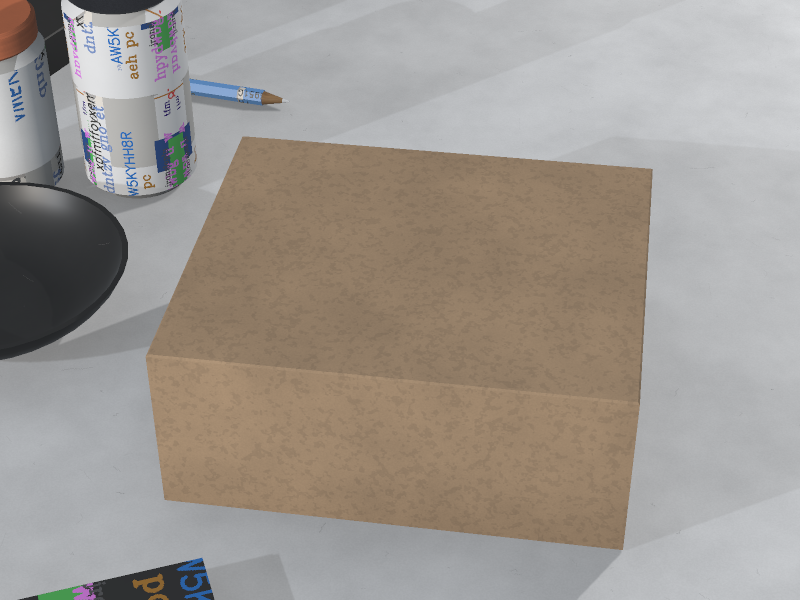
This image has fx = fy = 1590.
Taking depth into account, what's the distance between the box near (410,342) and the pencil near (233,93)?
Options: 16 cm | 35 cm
35 cm
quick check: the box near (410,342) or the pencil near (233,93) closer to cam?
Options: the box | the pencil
the box
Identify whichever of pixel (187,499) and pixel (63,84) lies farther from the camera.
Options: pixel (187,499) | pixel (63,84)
pixel (63,84)
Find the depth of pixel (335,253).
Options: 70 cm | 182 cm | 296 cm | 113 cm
70 cm
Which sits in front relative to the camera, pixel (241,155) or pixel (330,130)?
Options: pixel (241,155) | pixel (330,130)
pixel (241,155)
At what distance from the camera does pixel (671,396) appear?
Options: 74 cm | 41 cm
74 cm
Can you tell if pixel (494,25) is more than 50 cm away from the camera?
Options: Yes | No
Yes
